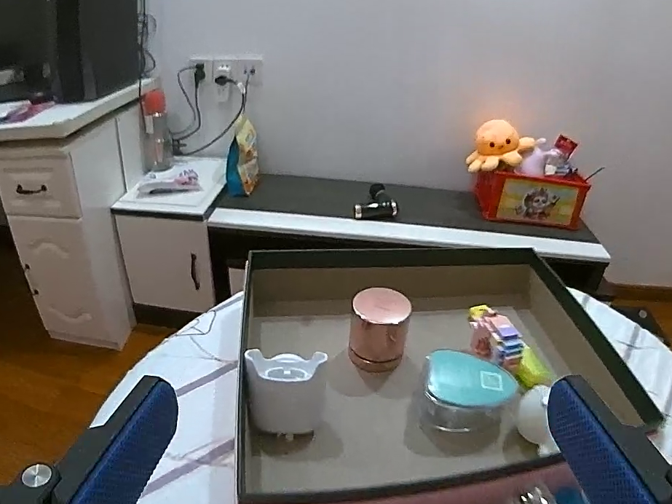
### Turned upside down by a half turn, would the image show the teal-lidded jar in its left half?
Yes

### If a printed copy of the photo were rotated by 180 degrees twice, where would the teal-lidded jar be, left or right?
Right

